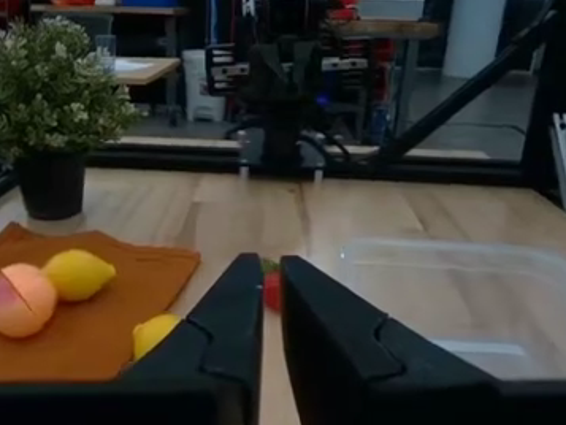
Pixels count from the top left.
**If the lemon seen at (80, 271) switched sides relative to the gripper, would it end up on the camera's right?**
Yes.

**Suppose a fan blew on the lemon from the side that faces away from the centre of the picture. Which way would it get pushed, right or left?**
Right.

